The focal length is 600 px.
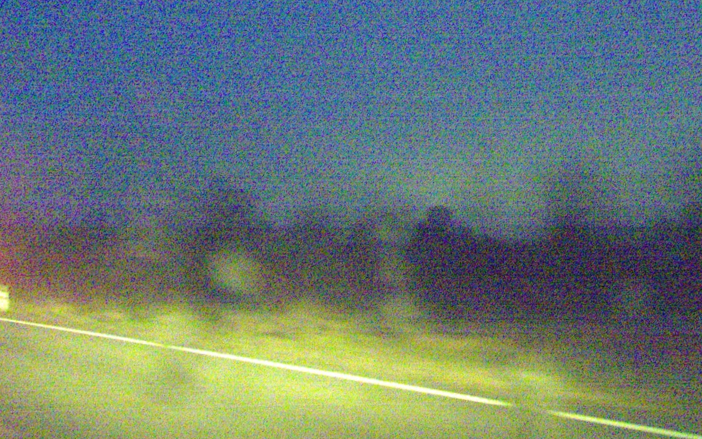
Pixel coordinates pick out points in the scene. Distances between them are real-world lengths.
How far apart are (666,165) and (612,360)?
213 inches

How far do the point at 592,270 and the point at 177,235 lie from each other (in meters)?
14.0

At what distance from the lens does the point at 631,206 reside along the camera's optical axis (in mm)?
12186

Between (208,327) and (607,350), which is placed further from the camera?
(208,327)

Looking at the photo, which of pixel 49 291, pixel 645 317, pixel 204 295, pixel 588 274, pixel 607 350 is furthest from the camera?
pixel 49 291

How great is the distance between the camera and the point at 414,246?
1640 cm

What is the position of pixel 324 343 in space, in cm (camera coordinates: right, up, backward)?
(-51, -238, -1181)

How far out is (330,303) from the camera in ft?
50.8

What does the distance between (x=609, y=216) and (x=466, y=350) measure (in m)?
4.95

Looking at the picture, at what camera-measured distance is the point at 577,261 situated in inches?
459

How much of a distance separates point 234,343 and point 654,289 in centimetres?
820

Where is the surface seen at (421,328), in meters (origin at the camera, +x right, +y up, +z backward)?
(1.52, -2.25, -12.48)

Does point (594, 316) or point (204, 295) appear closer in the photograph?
point (594, 316)

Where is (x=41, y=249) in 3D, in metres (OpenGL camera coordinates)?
(-16.27, -1.66, -34.22)

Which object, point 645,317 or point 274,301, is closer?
point 645,317

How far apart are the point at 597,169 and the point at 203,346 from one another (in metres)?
8.93

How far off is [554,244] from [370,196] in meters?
5.22

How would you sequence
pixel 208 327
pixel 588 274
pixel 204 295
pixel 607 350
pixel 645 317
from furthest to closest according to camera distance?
pixel 204 295 → pixel 208 327 → pixel 588 274 → pixel 645 317 → pixel 607 350

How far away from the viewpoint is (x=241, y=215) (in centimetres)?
2128

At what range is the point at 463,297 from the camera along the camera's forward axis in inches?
518

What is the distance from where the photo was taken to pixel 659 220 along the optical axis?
1184 centimetres

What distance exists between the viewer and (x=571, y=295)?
36.9 feet

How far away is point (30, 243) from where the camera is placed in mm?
33816
